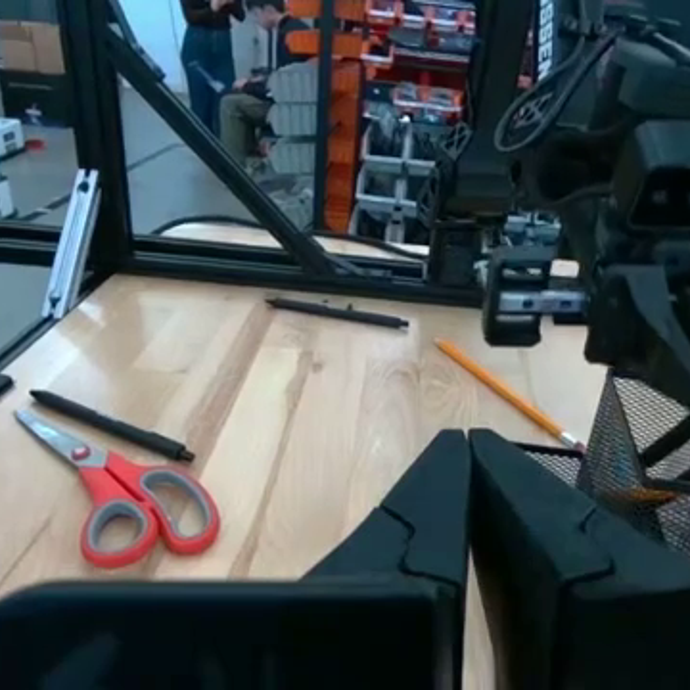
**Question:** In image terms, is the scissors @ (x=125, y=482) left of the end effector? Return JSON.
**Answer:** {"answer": true}

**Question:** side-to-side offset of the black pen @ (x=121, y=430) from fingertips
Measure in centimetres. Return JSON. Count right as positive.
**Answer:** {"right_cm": -20.0}

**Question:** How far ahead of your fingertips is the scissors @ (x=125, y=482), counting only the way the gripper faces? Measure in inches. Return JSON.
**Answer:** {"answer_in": 8.5}

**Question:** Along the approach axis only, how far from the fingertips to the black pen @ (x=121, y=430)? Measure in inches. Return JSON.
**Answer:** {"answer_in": 10.6}

